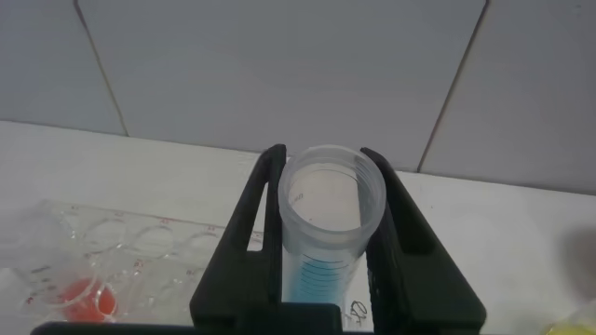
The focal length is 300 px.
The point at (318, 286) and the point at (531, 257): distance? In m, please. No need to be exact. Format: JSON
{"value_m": 0.31}
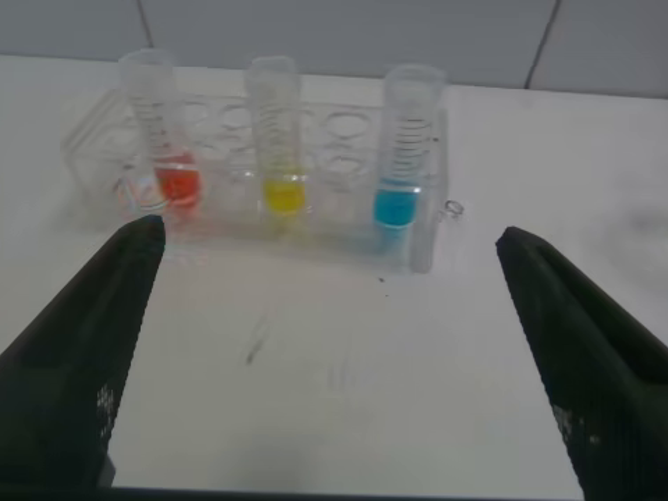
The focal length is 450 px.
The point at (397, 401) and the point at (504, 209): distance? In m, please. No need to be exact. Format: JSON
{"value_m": 0.18}
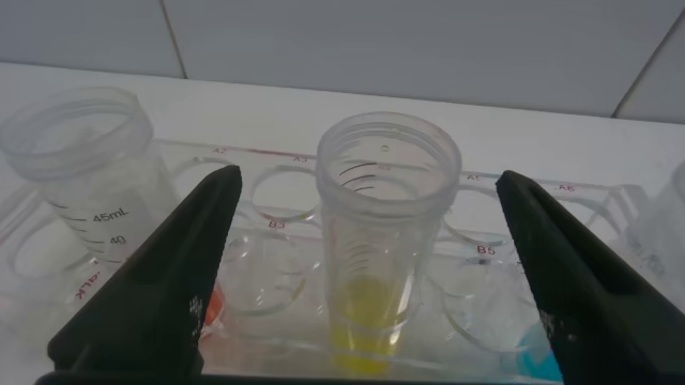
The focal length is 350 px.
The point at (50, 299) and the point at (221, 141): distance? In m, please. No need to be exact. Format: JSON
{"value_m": 0.15}
